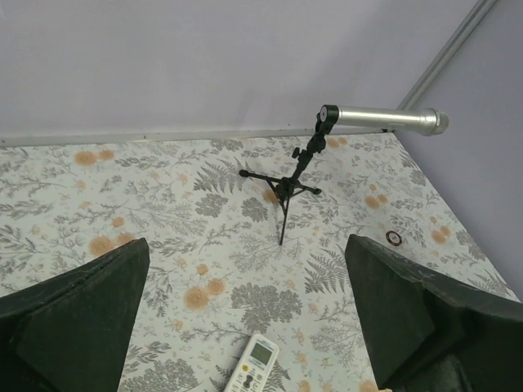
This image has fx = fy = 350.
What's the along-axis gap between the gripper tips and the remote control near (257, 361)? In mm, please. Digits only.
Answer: 71
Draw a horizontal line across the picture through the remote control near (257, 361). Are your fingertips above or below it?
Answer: above
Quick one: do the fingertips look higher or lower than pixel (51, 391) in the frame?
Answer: higher
